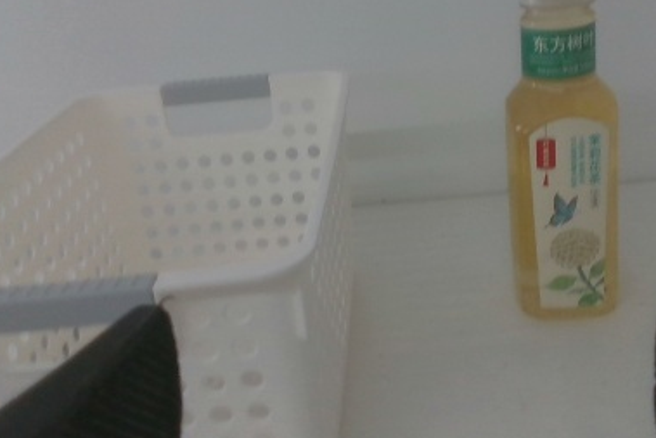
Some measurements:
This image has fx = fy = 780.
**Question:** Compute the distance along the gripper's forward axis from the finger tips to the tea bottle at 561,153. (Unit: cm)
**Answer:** Roughly 28.1 cm.

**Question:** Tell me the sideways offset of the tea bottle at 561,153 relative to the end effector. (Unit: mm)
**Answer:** Around 85 mm to the right.

